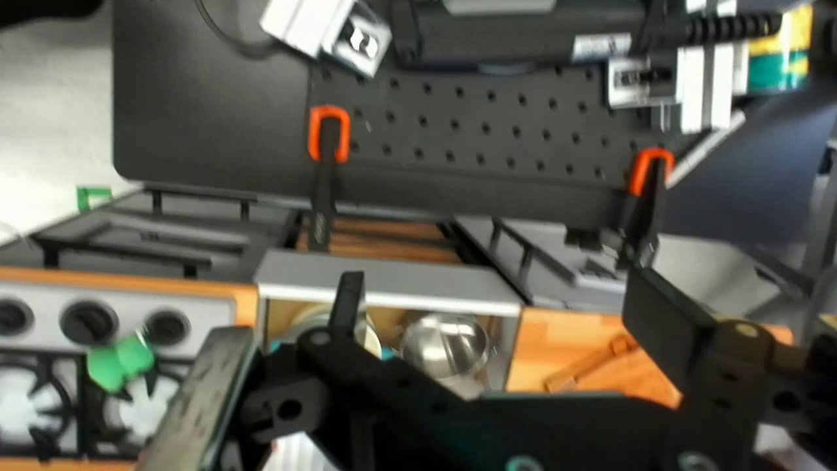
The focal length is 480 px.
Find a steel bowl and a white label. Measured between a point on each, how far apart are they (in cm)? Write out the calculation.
Steel bowl: pixel (446, 341), depth: about 67.7 cm
White label: pixel (594, 46), depth: about 34.0 cm
Offset in the image plane: about 29.5 cm
Depth offset = 67.7 - 34.0 = 33.7 cm
Distance = sqrt(offset in the image plane^2 + depth offset^2) = sqrt(29.5^2 + 33.7^2) = 44.8 cm
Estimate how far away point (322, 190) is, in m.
0.37
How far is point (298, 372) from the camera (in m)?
0.11
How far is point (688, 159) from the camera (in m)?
0.42
